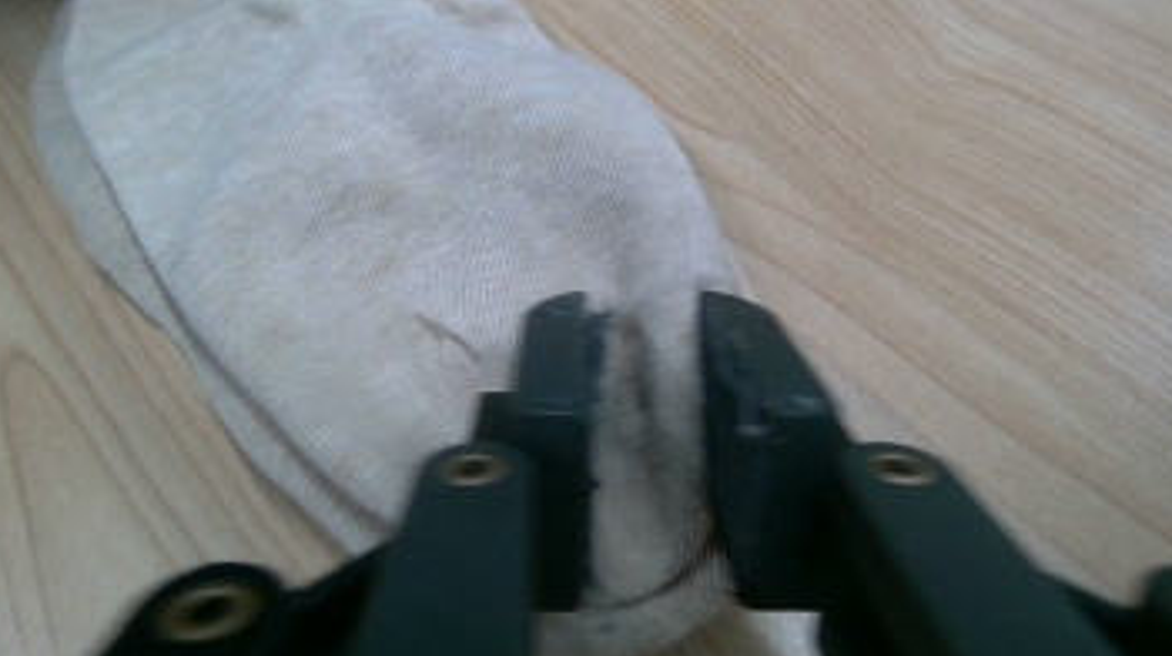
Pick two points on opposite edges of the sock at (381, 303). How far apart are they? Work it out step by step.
Actual size: about 8.2 cm
Endpoints: (226, 424), (641, 101)
Size in the image = sqrt((641 - 226)^2 + (424 - 101)^2) = 526 px
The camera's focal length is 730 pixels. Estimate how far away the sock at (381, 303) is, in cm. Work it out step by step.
Distance = focal length * actual size / size in the image = 730 * 8.2 / 526 = 11.4 cm
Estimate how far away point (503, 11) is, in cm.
15.1
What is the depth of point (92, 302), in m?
0.134
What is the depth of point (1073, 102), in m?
0.142
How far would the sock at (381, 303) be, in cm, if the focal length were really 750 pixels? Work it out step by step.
Distance = focal length * actual size / size in the image = 750 * 8.2 / 526 = 11.7 cm
